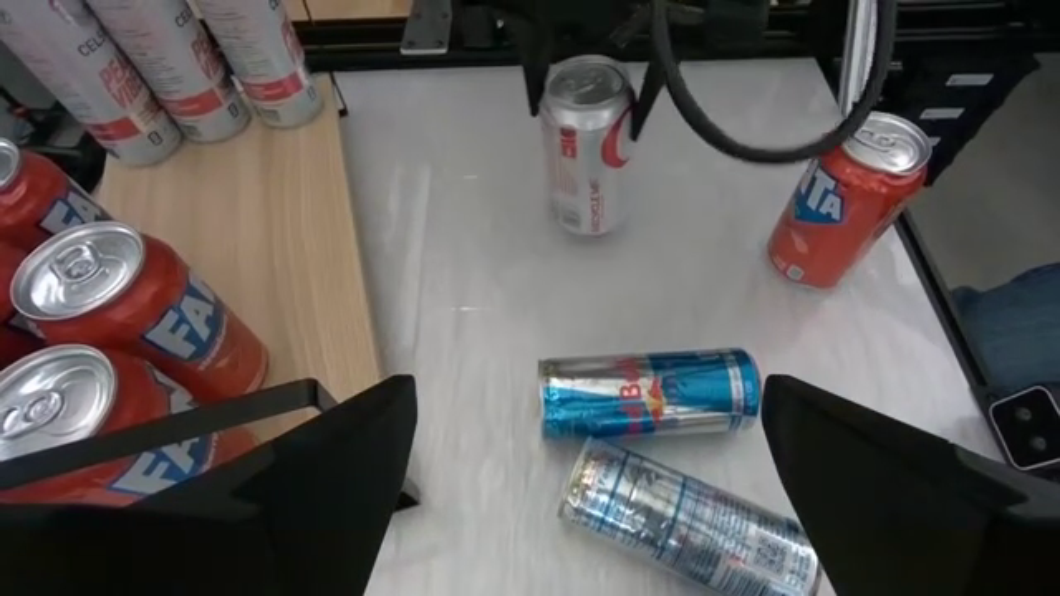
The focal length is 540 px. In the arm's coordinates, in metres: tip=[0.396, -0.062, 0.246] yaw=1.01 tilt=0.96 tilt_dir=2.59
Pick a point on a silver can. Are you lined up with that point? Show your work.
Silver can: at (587, 101)
Spot straight below the gripper: (560, 578)
Offset right in the image ≈ 0.020 m
Offset up in the image ≈ 0.249 m
Image right, in the arm's axes = (cos(yaw), sin(yaw)) = (cos(1.01), sin(1.01)) = (0.532, 0.847)
Image up, in the arm's axes = (-sin(yaw), cos(yaw)) = (-0.847, 0.532)
Move = offset right × image right + offset up × image up = 0.020 × (0.532, 0.847) + 0.249 × (-0.847, 0.532) = (-0.200, 0.149) m
Target = tip + move = (0.396, -0.062) + (-0.200, 0.149) = (0.196, 0.087) m
Length of the move = √((-0.200)² + 0.149²) = 0.249 m
Lined up (within 0.02 m)? 0.249 ≥ 0.02, so no
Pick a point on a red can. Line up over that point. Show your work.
Red can: at (858, 184)
Spot straight below the gripper: (560, 578)
Offset right in the image ≈ 0.187 m
Offset up in the image ≈ 0.201 m
Image right, in the arm's axes = (cos(yaw), sin(yaw)) = (cos(1.01), sin(1.01)) = (0.532, 0.847)
Image up, in the arm's axes = (-sin(yaw), cos(yaw)) = (-0.847, 0.532)
Move = offset right × image right + offset up × image up = 0.187 × (0.532, 0.847) + 0.201 × (-0.847, 0.532) = (-0.071, 0.265) m
Target = tip + move = (0.396, -0.062) + (-0.071, 0.265) = (0.325, 0.203) m
Length of the move = √((-0.071)² + 0.265²) = 0.274 m
Lined up before the move (within 0.02 m)? 0.274 ≥ 0.02, so no
